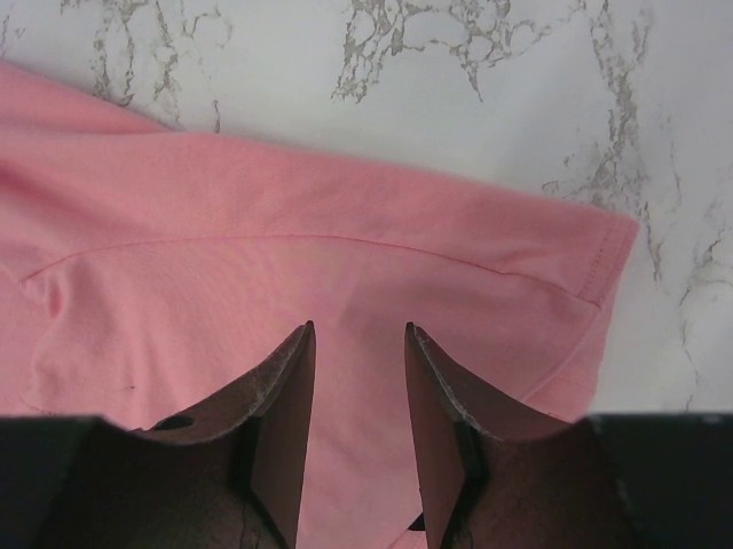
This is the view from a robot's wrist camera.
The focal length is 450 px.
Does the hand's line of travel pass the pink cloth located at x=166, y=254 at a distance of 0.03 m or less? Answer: No
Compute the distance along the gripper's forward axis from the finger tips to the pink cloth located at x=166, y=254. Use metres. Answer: 0.04 m
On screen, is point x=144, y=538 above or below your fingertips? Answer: Below
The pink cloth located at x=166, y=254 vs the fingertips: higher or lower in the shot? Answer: Higher
